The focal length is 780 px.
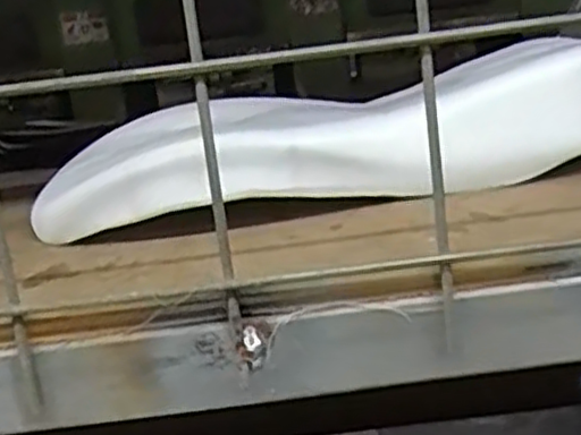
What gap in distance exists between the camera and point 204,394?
0.838 ft

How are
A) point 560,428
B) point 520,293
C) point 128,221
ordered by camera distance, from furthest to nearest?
point 560,428 > point 128,221 > point 520,293

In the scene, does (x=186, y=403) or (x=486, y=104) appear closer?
(x=186, y=403)

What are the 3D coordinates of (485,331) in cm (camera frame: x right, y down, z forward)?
(6.2, 3.7, 25.0)

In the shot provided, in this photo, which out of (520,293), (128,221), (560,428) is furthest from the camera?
(560,428)

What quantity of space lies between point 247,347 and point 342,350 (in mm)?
31

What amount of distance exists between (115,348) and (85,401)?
2.0 cm

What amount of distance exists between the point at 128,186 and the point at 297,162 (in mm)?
70

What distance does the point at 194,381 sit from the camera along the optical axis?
0.834ft

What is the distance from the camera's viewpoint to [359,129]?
333 mm

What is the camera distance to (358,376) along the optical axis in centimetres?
25.4

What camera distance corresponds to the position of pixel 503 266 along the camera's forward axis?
0.802 ft

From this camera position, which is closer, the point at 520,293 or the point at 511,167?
the point at 520,293

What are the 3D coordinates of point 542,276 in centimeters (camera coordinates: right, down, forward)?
(8.0, 1.9, 24.7)

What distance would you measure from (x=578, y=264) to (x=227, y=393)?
119 mm

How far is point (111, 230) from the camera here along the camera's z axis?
328 millimetres

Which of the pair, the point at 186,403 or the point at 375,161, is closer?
the point at 186,403

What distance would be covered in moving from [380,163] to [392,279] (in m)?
0.091

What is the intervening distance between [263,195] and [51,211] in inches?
3.79

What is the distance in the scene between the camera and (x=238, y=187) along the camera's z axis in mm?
314

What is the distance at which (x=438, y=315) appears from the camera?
0.248 metres

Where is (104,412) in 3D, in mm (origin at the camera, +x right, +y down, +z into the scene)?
(-60, 64, 255)

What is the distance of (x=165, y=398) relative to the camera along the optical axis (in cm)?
25.4
